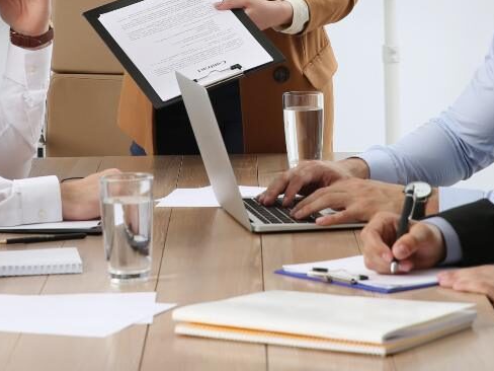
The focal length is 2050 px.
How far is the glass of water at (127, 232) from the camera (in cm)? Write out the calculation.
Edge pixels: (127, 172), (127, 280)
Actual span ≈ 13.7 cm
Apparent span = 280 - 172 = 108 px
Depth = focal length * actual span / apparent span = 2050 * 13.7 / 108 = 260.0 cm
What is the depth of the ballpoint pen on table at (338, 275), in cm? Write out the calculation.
Edge pixels: (308, 272), (368, 280)
Actual span ≈ 7.7 cm
Apparent span = sqrt((368 - 308)^2 + (280 - 272)^2) = 61 px
Depth = focal length * actual span / apparent span = 2050 * 7.7 / 61 = 258.8 cm
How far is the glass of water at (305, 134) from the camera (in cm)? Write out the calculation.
Edge pixels: (294, 91), (296, 165)
Actual span ≈ 11.5 cm
Apparent span = sqrt((296 - 294)^2 + (165 - 91)^2) = 74 px
Depth = focal length * actual span / apparent span = 2050 * 11.5 / 74 = 318.6 cm
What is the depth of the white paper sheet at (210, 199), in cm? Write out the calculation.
Edge pixels: (159, 198), (258, 195)
Actual span ≈ 14.8 cm
Apparent span = sqrt((258 - 159)^2 + (198 - 195)^2) = 99 px
Depth = focal length * actual span / apparent span = 2050 * 14.8 / 99 = 306.5 cm
